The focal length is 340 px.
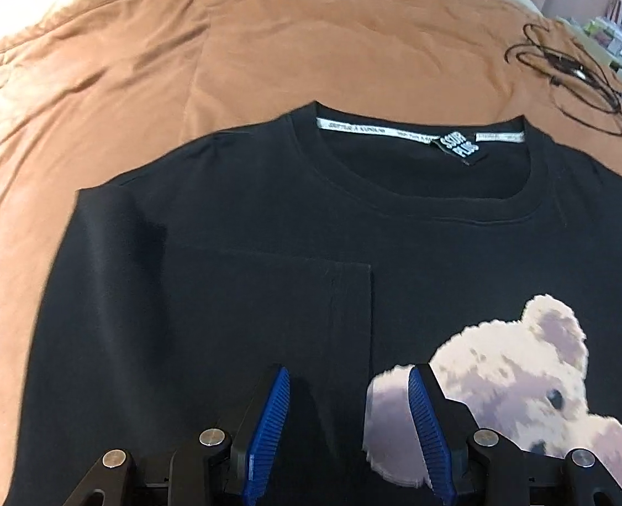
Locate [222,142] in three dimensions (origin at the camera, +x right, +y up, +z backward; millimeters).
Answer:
(-59, 72, -210)

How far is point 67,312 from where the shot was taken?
0.470 ft

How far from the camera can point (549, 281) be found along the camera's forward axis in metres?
0.154

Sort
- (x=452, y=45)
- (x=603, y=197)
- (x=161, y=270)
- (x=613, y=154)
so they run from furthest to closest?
(x=452, y=45), (x=613, y=154), (x=603, y=197), (x=161, y=270)

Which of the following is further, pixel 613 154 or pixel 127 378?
pixel 613 154

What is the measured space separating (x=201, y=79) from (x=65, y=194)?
15.2 centimetres

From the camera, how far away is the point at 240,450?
69 millimetres

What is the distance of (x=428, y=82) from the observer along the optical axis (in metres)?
0.263

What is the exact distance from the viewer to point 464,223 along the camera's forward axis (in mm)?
175

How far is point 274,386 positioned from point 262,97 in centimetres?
21.9

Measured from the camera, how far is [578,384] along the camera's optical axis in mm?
121

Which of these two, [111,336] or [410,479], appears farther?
[111,336]

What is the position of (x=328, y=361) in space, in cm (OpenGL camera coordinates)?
(0.7, -4.4, -13.3)

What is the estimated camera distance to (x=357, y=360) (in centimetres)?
13.3

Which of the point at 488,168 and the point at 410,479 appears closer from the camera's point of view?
the point at 410,479

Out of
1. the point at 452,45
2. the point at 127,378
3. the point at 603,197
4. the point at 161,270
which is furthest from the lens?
the point at 452,45

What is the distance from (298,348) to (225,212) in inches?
3.28

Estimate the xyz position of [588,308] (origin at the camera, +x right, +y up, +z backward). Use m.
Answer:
(0.157, -0.029, -0.144)

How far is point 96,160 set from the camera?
0.703 ft

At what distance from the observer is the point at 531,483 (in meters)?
0.053

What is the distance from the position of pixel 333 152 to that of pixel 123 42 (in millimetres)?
356

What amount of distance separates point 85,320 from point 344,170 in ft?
0.538

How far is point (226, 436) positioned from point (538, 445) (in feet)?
0.430
